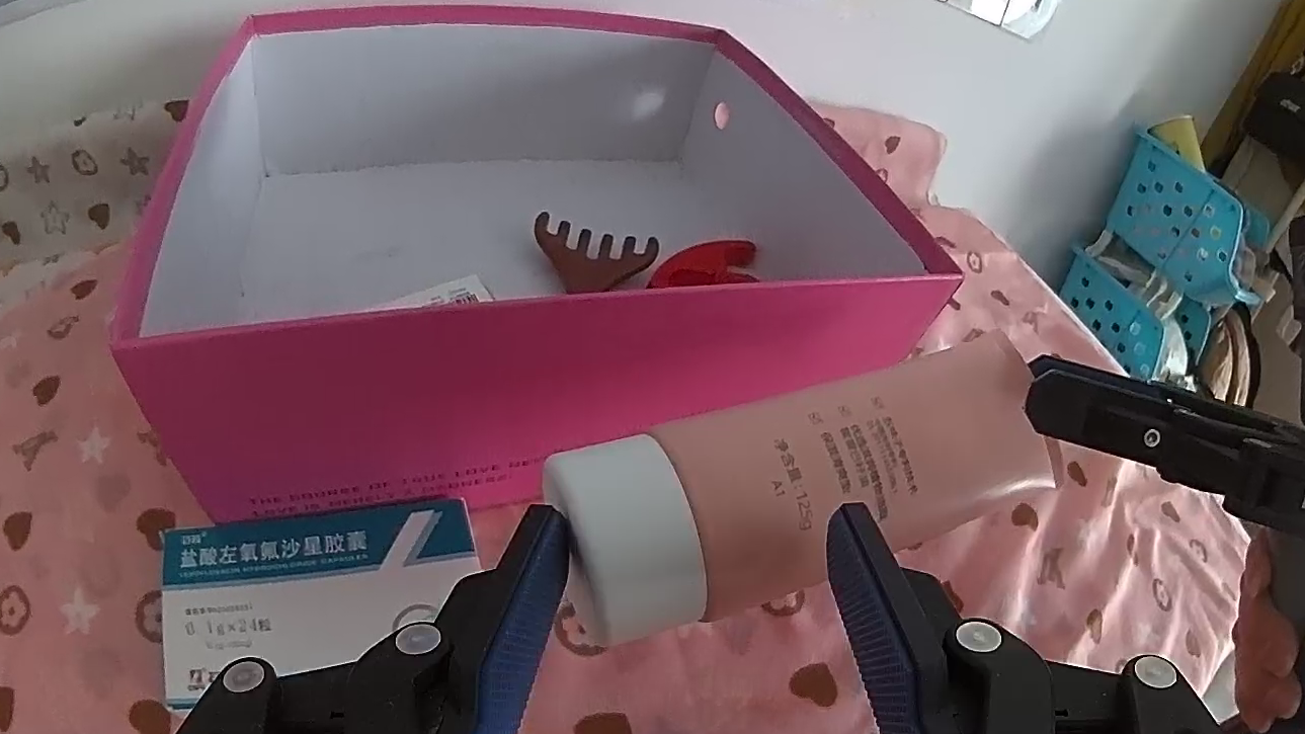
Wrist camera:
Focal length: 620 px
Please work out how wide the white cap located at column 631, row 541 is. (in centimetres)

Best guess: 2.4 cm.

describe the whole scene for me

An open box sits on a pink patterned cloth, with a few small items inside it, including a brown comb-like piece and a red piece. In front of it are a blue-and-white medicine box and a peach tube with a white cap, and a black gripper tool held by a hand at the right is at the tube's far end. Blue baskets stand in the background on the right, next to a pale wall.

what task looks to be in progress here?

Handling a squeeze tube with grippers

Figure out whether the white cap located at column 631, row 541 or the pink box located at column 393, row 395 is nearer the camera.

The white cap is in front.

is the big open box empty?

No, there are items in it

